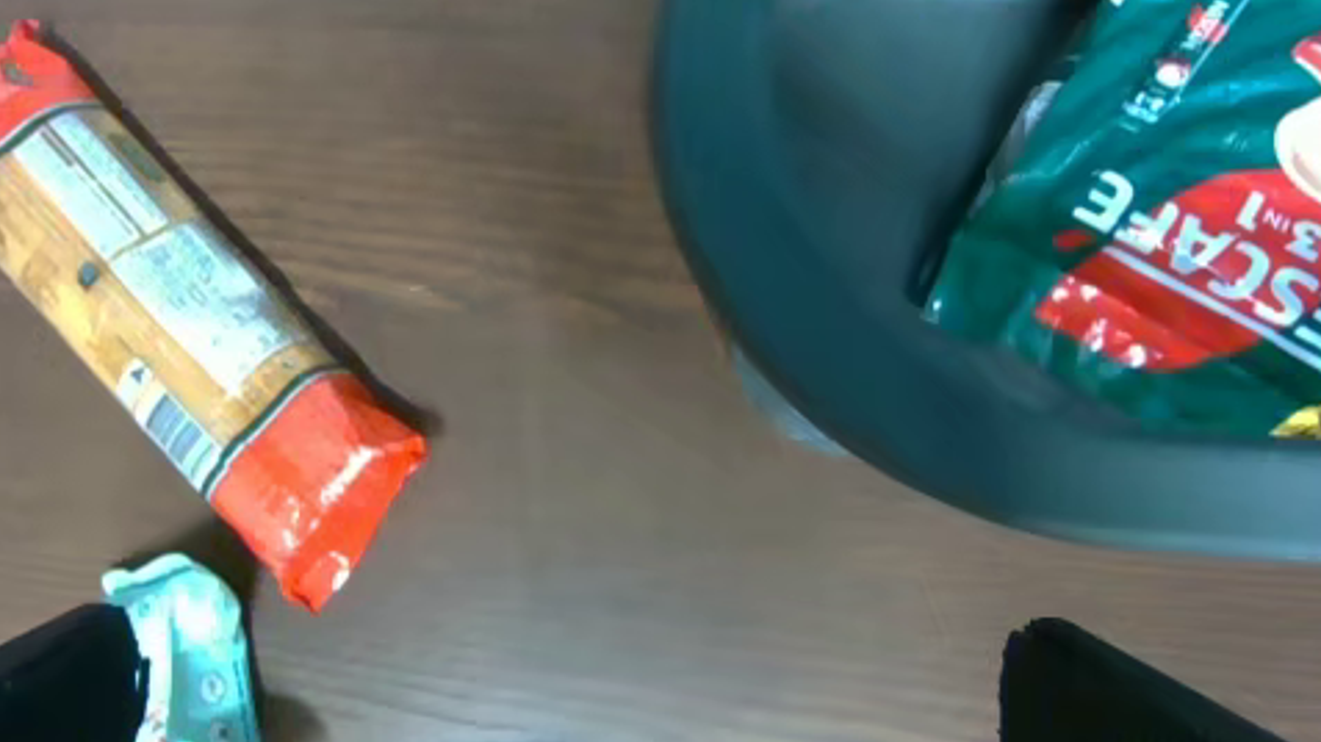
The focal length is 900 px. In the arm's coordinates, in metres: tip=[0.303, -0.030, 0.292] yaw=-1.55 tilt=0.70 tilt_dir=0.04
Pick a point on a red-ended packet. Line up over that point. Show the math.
Red-ended packet: at (272, 427)
Where the gripper would land: (576, 590)
Gap right in the image ≈ -0.125 m
Gap up in the image ≈ 0.064 m
Image right, in the arm's axes = (cos(yaw), sin(yaw)) = (cos(-1.55), sin(-1.55)) = (0.021, -1.000)
Image up, in the arm's axes = (-sin(yaw), cos(yaw)) = (1.000, 0.021)
Move = gap right × image right + gap up × image up = -0.125 × (0.021, -1.000) + 0.064 × (1.000, 0.021) = (0.061, 0.126) m
Goal = tip + move = (0.303, -0.030) + (0.061, 0.126) = (0.364, 0.096) m
Distance to move = √(0.061² + 0.126²) = 0.140 m
Lined up before the move (within 0.02 m)? 0.140 ≥ 0.02, so no
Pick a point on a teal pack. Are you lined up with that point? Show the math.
Teal pack: at (1194, 256)
Where the gripper would land: (576, 590)
Gap right in the image ≈ 0.225 m
Gap up in the image ≈ 0.121 m
Image right, in the arm's axes = (cos(yaw), sin(yaw)) = (cos(-1.55), sin(-1.55)) = (0.021, -1.000)
Image up, in the arm's axes = (-sin(yaw), cos(yaw)) = (1.000, 0.021)
Move = gap right × image right + gap up × image up = 0.225 × (0.021, -1.000) + 0.121 × (1.000, 0.021) = (0.126, -0.222) m
Goal = tip + move = (0.303, -0.030) + (0.126, -0.222) = (0.429, -0.252) m
Distance to move = √(0.126² + (-0.222)²) = 0.255 m
Lined up (within 0.02 m)? 0.255 ≥ 0.02, so no
